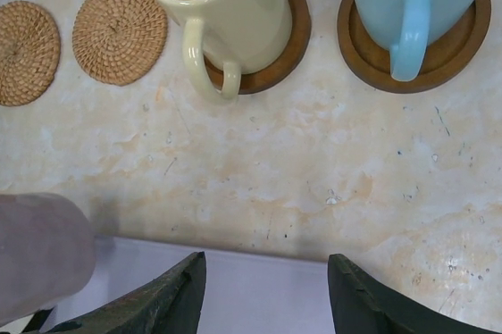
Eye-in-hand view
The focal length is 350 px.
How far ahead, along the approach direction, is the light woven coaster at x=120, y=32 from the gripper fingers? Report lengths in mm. 256 mm or so.
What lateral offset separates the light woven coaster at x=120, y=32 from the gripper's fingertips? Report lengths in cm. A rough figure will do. 14 cm left.
